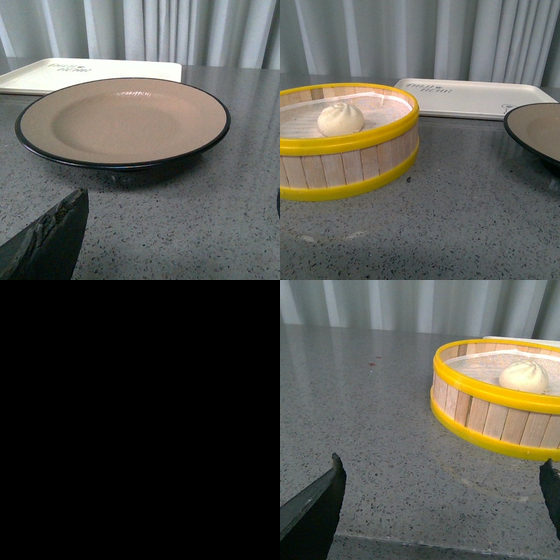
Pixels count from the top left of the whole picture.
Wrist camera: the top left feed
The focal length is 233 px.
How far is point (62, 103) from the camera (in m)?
0.284
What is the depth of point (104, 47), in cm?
68.1
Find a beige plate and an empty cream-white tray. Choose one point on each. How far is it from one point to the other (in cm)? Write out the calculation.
Beige plate: at (124, 119), depth ≈ 30.3 cm
Empty cream-white tray: at (25, 78), depth ≈ 52.2 cm
Difference across the image ≈ 28.2 cm
Depth difference = 52.2 - 30.3 = 21.9 cm
Straight-line distance = sqrt(difference across the image^2 + depth difference^2) = sqrt(28.2^2 + 21.9^2) = 35.7 cm
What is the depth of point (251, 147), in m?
0.285
